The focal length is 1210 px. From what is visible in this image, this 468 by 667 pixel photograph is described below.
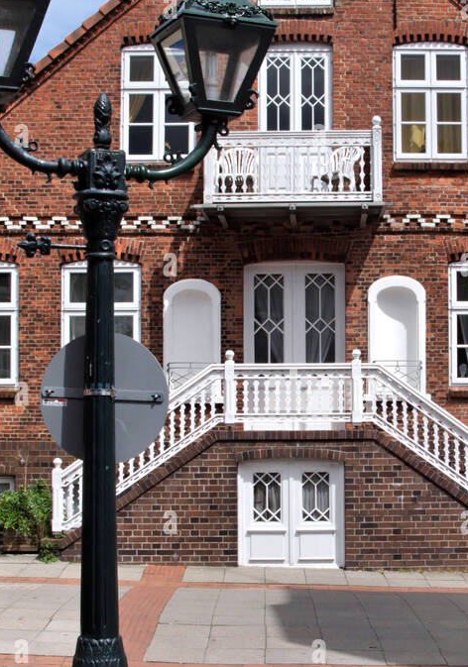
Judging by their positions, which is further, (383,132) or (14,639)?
(383,132)

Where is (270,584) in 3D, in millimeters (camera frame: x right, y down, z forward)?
(483, 3399, 16207)

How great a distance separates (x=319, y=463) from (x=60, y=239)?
621 cm

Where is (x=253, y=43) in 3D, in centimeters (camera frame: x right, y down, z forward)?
(9, -133, 570)

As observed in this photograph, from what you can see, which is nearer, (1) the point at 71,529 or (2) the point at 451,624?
(2) the point at 451,624

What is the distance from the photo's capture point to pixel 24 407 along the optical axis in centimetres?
2032

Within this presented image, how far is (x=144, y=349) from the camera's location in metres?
5.29

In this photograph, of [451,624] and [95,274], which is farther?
[451,624]

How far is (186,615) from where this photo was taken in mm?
13817

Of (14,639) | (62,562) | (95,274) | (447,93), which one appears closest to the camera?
(95,274)

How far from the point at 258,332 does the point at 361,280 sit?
194 cm

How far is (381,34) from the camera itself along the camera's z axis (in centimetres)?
2079

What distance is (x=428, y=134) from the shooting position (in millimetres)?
20571

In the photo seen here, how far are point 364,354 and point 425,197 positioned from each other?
2.82 m

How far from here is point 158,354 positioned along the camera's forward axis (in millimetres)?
20268

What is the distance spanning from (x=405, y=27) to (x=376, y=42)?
21.4 inches

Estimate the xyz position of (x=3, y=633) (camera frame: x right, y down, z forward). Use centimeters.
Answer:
(-240, 313, 1256)

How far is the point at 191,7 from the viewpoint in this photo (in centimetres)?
553

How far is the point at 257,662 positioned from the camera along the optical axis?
1166 cm

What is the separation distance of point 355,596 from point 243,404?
405 cm

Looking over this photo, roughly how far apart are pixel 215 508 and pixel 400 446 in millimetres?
2877

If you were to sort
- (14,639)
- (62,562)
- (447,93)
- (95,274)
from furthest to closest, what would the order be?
1. (447,93)
2. (62,562)
3. (14,639)
4. (95,274)

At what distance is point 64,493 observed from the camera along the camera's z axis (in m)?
17.9
